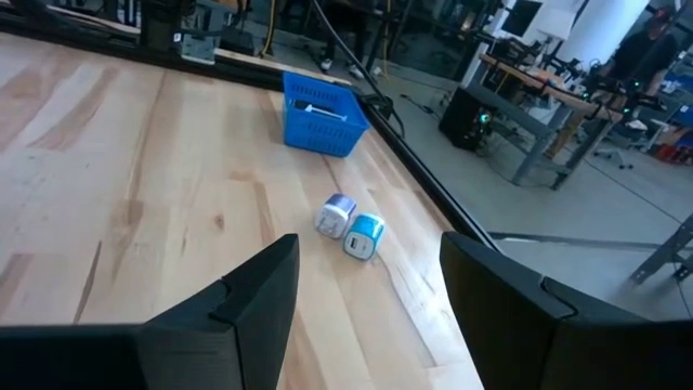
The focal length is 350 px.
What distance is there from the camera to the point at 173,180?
0.338 metres

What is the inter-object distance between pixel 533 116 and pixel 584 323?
363.5 cm

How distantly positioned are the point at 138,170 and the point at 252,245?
5.43 inches

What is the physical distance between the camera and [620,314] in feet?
0.196

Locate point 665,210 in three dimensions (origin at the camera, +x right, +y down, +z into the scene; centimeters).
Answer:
(362.3, 20.9, 393.0)

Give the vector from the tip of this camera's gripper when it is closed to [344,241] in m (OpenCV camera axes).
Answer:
(-0.010, 0.027, 0.220)

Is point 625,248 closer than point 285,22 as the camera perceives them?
Yes

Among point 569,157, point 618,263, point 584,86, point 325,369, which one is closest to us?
point 325,369

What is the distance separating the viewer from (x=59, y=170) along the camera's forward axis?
298 mm

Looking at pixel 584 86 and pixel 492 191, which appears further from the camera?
pixel 584 86

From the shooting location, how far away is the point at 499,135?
12.007 ft

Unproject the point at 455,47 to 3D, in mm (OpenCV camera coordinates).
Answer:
(1606, -2104, 5083)

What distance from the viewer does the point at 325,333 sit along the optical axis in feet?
0.841

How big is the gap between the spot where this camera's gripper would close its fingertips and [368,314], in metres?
0.193

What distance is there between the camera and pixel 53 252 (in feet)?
0.771

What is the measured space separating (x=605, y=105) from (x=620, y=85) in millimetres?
229

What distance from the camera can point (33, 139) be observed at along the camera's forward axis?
319 millimetres

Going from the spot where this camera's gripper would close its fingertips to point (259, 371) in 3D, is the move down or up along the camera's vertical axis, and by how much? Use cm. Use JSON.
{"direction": "down", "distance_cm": 1.8}

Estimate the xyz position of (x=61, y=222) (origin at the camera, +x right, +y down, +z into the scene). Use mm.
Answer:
(-209, 22, 256)

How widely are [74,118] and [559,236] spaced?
285.4 cm

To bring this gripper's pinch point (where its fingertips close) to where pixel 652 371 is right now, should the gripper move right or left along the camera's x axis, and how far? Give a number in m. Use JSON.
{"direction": "right", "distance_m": 0.027}

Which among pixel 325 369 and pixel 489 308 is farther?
pixel 325 369

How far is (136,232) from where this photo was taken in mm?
272

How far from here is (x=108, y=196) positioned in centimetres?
29.3

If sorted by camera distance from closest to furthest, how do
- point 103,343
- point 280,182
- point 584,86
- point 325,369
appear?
point 103,343 → point 325,369 → point 280,182 → point 584,86

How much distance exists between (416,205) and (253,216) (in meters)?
0.216

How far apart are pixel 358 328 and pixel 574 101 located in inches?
130.77
